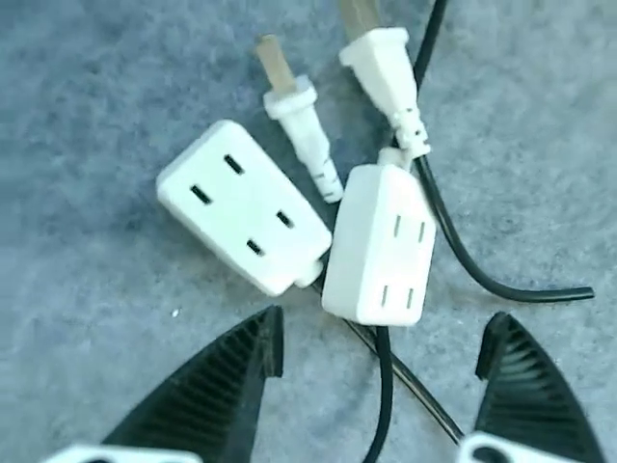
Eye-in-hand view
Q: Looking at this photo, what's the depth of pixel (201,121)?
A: 137 millimetres
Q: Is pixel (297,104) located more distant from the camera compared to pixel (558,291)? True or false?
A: False
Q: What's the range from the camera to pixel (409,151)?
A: 142 millimetres
